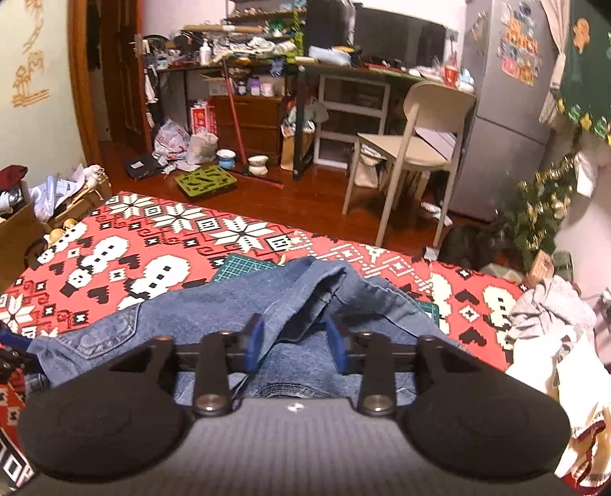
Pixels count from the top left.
Q1. What's the camera depth reading for the point at (120, 217)?
a: 0.3 meters
b: 1.0 meters
c: 0.5 meters
d: 0.7 meters
A1. c

Q2. Is it more than 0.84 meters from the camera to the point at (451, 55)?
a: Yes
b: No
A2. a

Q3. depth of the point at (168, 154)
a: 1.0 meters
b: 1.9 meters
A3. b

Q4. how far away is the point at (498, 353) from the camera in this shot
Round it.
A4. 0.3 meters.

